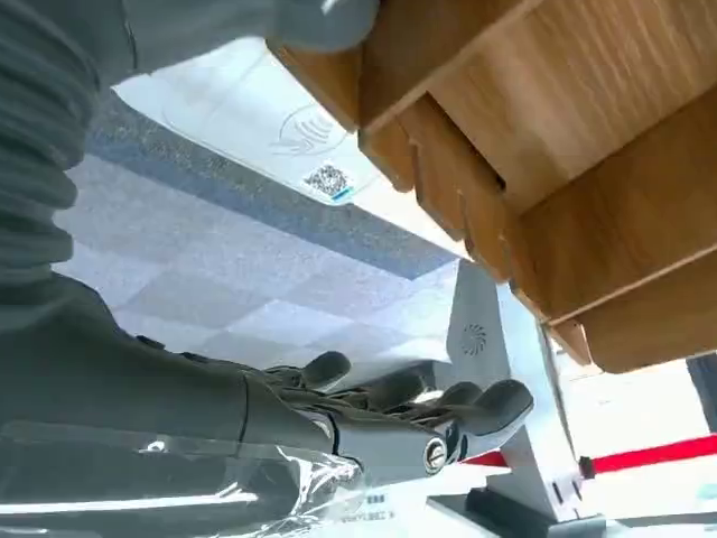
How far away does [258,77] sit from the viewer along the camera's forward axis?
0.191 meters

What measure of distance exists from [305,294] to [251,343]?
0.675 meters

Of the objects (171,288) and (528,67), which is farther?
(171,288)

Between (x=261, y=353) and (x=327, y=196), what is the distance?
2703 millimetres

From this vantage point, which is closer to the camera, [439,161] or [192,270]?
[439,161]

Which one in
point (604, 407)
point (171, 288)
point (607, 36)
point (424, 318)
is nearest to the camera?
point (607, 36)

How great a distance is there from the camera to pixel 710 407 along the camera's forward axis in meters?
2.911

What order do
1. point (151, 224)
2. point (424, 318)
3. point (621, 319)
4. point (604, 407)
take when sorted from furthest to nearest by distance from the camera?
point (604, 407) > point (424, 318) > point (151, 224) > point (621, 319)

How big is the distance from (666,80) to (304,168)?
6.18 inches

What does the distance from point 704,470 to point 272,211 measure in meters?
3.136

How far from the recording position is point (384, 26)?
15.2 centimetres

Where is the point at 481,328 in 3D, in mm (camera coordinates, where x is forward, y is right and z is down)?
(1321, 341, 166)

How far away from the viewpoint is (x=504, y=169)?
195 millimetres

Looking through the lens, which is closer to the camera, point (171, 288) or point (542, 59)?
point (542, 59)

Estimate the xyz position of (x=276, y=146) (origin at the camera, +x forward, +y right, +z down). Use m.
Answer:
(0.226, -0.037, -0.056)

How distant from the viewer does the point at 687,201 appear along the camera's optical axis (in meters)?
0.153

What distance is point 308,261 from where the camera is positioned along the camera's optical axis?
193.3 cm

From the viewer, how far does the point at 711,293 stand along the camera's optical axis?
0.547 ft

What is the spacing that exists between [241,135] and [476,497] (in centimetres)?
116.5

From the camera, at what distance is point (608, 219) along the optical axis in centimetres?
17.4

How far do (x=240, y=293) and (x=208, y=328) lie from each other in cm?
45.0

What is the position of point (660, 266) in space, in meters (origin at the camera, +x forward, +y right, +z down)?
(0.154, 0.102, -0.001)

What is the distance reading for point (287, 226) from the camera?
5.609ft
